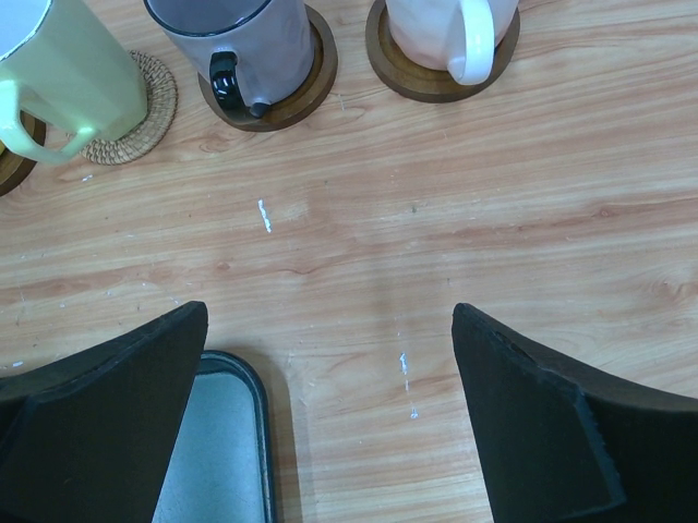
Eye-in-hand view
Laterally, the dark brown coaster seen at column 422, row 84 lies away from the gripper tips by 6 centimetres to the right.
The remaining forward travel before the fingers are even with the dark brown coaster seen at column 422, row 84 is 21 centimetres.
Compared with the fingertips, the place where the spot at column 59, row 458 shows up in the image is lower.
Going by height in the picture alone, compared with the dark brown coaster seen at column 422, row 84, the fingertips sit lower.
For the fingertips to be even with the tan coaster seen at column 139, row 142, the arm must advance 20 centimetres.
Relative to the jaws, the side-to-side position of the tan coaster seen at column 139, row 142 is 16 centimetres to the left.
